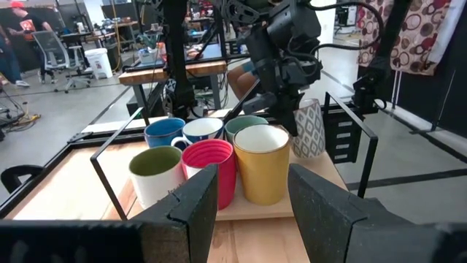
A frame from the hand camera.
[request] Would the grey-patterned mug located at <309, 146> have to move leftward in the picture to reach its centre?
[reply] yes
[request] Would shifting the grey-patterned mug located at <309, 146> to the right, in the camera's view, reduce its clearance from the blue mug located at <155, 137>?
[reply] no
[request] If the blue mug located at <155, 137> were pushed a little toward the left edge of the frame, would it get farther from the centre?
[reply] yes
